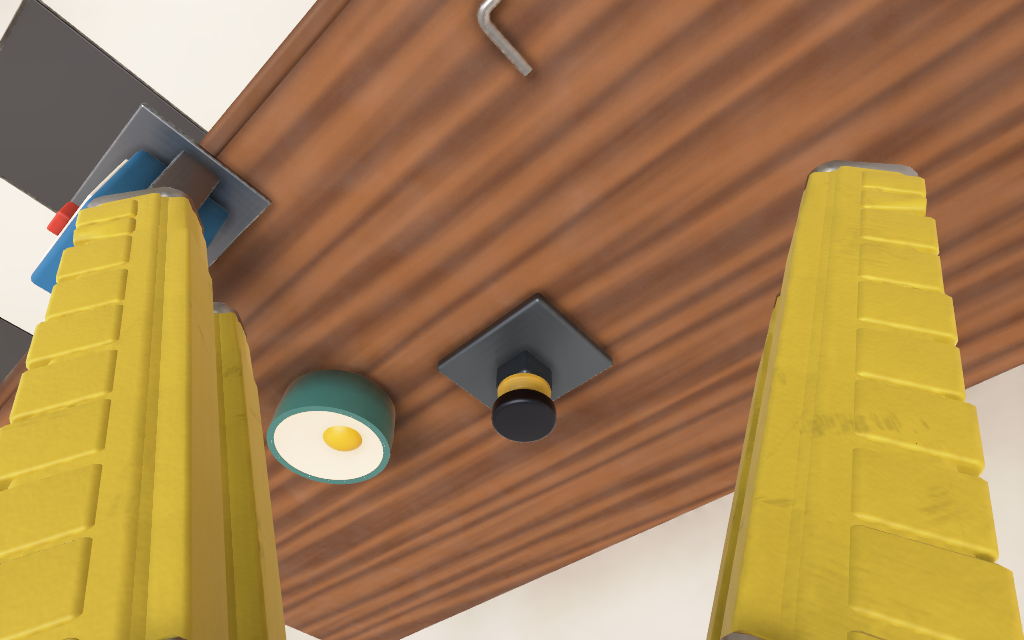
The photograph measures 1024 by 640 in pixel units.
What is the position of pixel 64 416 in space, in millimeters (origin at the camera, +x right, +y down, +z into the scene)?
(-57, 12, 83)

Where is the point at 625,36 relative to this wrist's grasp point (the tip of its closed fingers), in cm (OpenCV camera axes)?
(7.2, -15.9, 25.3)

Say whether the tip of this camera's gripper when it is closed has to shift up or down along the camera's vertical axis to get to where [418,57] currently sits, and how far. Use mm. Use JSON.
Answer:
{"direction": "up", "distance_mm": 151}

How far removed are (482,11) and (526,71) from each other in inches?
1.72

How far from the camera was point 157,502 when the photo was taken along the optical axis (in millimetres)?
74

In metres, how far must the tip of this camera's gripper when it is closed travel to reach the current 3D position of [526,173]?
0.326

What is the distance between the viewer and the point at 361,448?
0.582 m

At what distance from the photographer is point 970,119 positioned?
428 mm

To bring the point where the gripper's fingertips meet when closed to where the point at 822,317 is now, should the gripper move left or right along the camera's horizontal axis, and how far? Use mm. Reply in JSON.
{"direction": "right", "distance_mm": 47}

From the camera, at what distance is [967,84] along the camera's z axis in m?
0.414

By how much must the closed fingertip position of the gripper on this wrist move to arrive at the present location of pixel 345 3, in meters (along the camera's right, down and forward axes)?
(-0.096, -0.175, 0.243)

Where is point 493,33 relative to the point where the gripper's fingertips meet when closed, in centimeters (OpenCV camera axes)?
(-0.8, -15.8, 24.6)

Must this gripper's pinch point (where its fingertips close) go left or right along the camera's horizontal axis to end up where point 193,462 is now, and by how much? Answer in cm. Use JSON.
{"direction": "left", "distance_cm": 3.6}

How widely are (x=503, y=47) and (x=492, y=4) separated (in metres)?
0.025

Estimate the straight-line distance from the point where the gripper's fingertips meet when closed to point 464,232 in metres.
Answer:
0.352

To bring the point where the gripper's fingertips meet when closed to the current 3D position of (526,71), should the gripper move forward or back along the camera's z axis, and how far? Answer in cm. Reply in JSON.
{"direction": "forward", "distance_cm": 26.0}

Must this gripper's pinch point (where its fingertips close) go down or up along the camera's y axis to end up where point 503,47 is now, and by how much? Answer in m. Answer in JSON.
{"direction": "up", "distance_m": 0.152}

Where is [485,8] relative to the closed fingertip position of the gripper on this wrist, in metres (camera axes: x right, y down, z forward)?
(-0.013, -0.169, 0.237)

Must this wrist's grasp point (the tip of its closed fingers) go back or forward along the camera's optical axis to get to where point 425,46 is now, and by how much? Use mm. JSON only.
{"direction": "forward", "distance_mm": 259}
